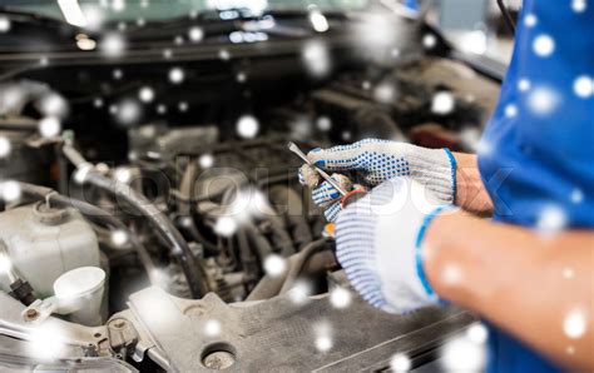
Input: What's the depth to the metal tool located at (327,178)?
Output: It's 101.8 cm away.
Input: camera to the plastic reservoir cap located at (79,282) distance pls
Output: The camera is 105.1 cm from the plastic reservoir cap located at (79,282).
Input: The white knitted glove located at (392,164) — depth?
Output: Somewhere near 103.2 cm.
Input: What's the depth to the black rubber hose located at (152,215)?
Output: Estimated at 117.3 cm.
